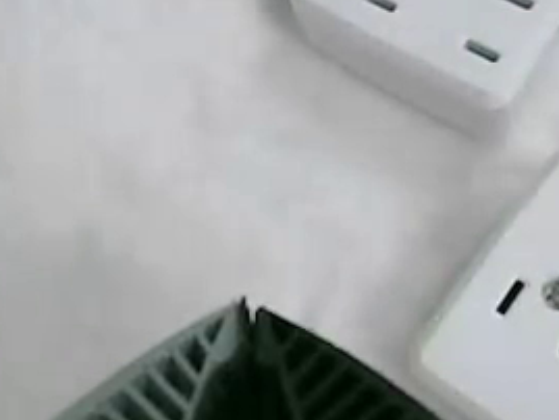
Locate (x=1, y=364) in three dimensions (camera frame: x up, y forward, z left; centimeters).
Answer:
(-2.7, 16.7, 4.8)

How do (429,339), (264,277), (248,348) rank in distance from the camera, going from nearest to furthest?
1. (248,348)
2. (429,339)
3. (264,277)

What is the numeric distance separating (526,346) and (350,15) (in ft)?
0.20

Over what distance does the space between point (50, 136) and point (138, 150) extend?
0.056 feet

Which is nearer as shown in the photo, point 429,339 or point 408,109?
point 429,339

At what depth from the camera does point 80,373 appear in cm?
16.5

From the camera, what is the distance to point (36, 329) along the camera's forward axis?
167 millimetres

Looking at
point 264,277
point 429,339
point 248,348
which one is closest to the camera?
point 248,348

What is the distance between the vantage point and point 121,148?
0.565ft

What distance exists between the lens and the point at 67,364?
0.542ft

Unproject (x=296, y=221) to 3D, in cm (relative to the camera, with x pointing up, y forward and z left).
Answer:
(-0.2, 16.5, -0.3)

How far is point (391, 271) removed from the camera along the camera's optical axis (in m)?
0.16

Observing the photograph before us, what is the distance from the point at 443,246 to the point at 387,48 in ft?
0.11

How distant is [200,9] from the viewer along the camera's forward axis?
6.91 inches

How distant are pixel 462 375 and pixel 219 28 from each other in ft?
0.25

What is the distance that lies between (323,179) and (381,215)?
0.039 feet

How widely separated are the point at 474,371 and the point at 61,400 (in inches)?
2.79

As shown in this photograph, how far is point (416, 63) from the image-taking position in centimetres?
15.3

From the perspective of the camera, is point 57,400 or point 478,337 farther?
point 57,400

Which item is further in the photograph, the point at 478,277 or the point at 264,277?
the point at 264,277

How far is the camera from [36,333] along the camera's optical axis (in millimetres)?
167

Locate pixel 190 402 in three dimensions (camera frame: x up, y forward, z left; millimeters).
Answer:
(-22, 109, 10)

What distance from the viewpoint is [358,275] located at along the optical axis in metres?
0.16
